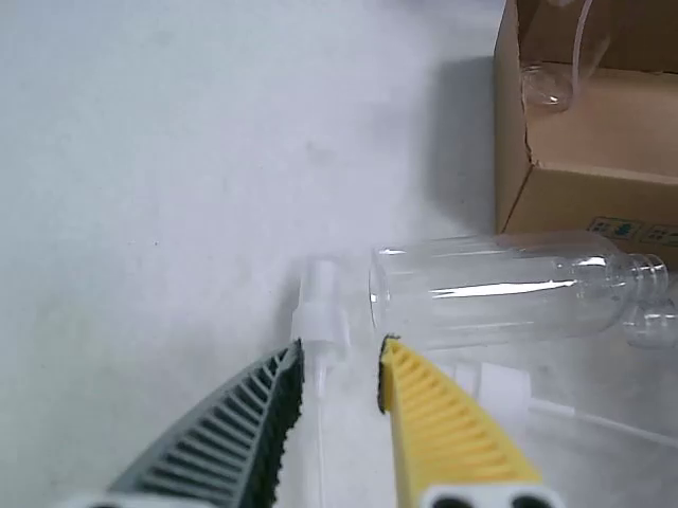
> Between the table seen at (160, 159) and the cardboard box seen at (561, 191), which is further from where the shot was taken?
The table.
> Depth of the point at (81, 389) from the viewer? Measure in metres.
Roughly 0.201 m.
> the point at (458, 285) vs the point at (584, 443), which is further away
The point at (458, 285).
